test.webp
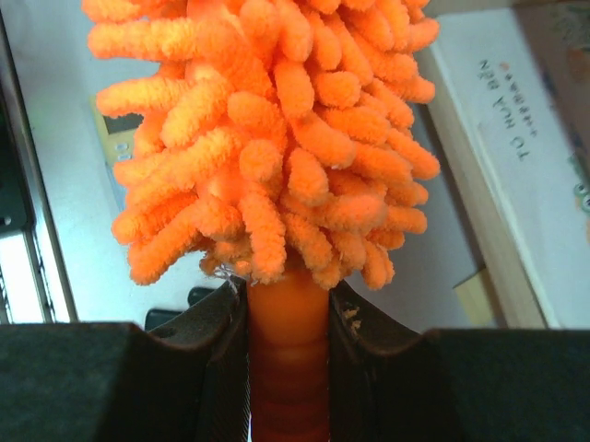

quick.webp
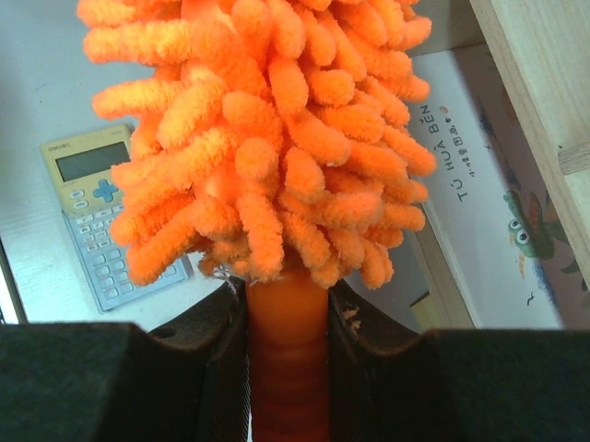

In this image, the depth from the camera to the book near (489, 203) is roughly 0.298 meters.
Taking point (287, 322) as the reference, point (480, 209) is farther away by 0.196 meters.
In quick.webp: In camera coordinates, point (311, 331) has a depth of 0.101 meters.
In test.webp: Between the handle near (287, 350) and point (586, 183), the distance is 0.297 meters.
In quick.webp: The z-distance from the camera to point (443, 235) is 0.285 meters.
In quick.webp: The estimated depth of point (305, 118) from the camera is 0.079 meters.
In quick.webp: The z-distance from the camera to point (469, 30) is 0.290 meters.
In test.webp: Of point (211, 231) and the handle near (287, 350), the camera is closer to point (211, 231).
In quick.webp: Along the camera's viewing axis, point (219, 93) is 0.075 meters out.
